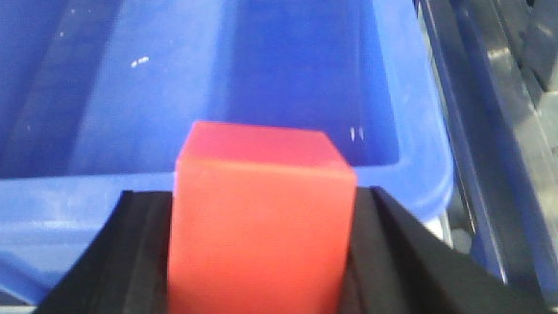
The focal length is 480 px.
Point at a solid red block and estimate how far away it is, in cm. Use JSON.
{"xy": [264, 195], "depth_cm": 8.6}
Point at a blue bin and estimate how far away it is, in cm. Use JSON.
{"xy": [121, 12], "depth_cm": 53.1}
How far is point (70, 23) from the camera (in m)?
0.530
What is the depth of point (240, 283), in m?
0.086
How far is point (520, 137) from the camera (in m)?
0.335
